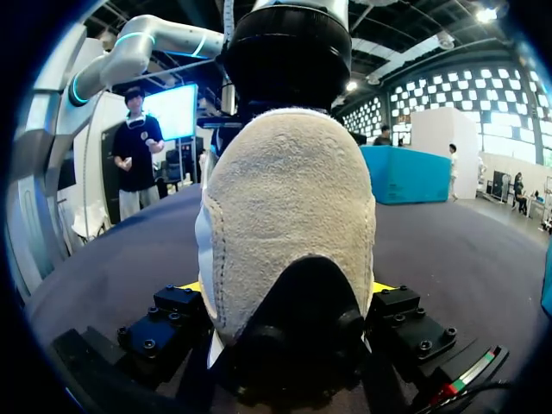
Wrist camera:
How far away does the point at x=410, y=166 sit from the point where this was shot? 0.363m
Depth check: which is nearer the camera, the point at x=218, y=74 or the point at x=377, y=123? The point at x=218, y=74
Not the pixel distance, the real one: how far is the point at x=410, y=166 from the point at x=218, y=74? 6.206m
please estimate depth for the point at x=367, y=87 5.109m
